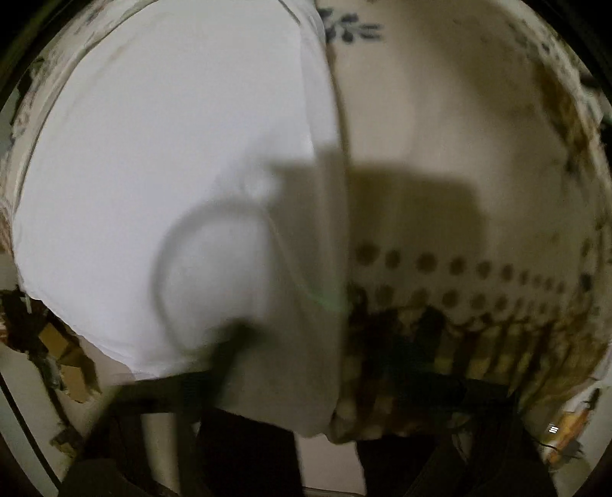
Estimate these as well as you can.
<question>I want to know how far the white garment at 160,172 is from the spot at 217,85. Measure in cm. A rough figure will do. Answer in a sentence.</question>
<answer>The spot at 217,85 lies at a distance from the white garment at 160,172 of about 7 centimeters.</answer>
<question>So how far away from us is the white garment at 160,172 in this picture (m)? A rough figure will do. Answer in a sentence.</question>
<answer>Relative to the camera, the white garment at 160,172 sits at a depth of 0.13 meters.</answer>
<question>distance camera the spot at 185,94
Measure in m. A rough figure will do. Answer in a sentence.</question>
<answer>The camera is separated from the spot at 185,94 by 0.12 meters.</answer>
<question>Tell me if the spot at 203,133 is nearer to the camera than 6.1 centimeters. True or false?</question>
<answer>False</answer>
